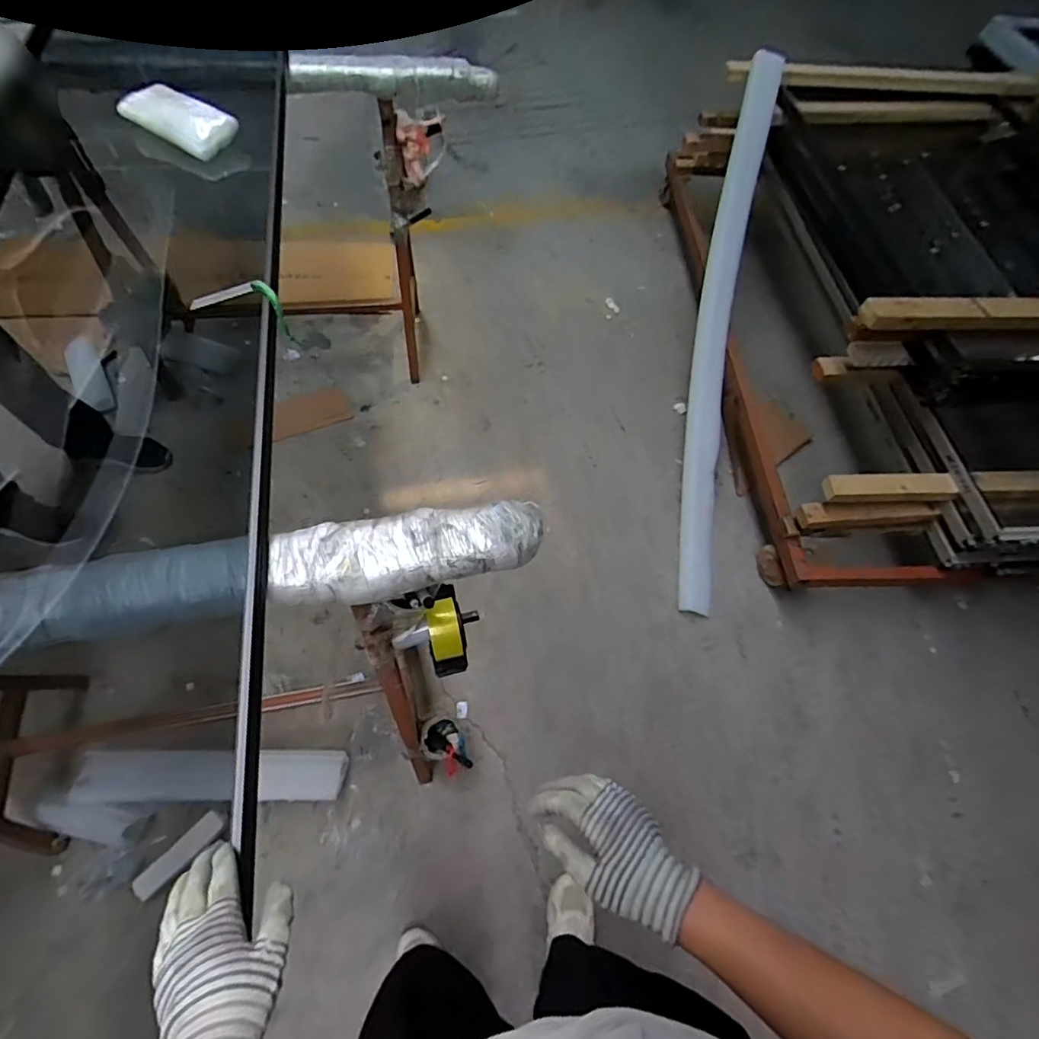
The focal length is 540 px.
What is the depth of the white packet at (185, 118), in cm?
96.6
